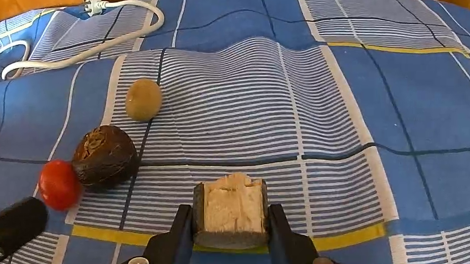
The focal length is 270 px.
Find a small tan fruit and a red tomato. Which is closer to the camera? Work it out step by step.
Small tan fruit: at (142, 104), depth ≈ 16.9 cm
Red tomato: at (58, 185), depth ≈ 13.1 cm
Compare the depths: 13.1 < 16.9
Closer to the camera: red tomato
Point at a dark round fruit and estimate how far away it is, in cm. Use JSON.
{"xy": [105, 158], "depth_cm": 13.7}
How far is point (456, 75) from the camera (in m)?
0.17
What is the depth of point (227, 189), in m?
0.11
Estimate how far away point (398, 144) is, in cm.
14.0
